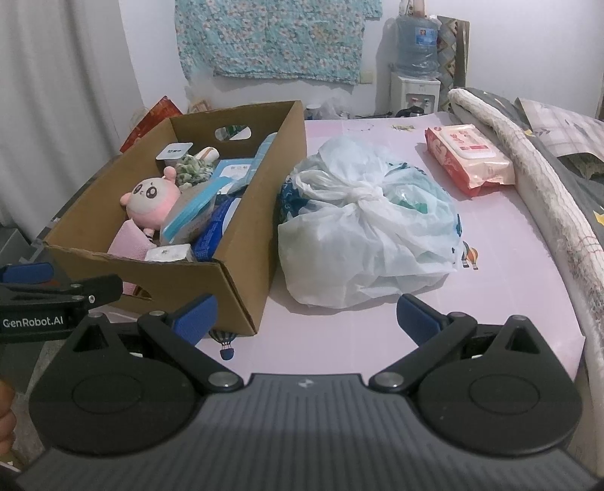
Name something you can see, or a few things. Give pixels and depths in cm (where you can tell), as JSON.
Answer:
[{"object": "pink sheet", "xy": [378, 144]}, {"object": "knotted white plastic bag", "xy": [370, 230], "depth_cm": 24.9}]

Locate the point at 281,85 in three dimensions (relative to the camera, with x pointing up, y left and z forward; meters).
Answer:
(1.000, 0.156, 1.715)

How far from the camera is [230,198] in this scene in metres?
0.37

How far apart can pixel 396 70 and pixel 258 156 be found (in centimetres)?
154.4

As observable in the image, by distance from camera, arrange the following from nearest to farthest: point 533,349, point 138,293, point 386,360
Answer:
1. point 533,349
2. point 386,360
3. point 138,293

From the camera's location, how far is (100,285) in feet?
0.46

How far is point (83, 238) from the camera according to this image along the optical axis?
0.31m

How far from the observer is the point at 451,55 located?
1300mm

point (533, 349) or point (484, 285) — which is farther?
point (484, 285)

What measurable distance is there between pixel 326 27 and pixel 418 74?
0.64 metres

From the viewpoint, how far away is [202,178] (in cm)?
44.2

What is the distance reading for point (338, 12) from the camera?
4.351 feet

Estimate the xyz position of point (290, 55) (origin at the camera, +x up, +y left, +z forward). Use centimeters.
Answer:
(114.2, 9.3, 154.6)

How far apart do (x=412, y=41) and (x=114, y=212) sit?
1.65 meters

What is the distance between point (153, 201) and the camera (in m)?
0.36

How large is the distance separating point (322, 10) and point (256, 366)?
1848mm

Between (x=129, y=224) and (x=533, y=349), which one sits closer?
(x=533, y=349)

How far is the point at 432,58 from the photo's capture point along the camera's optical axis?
1.30m
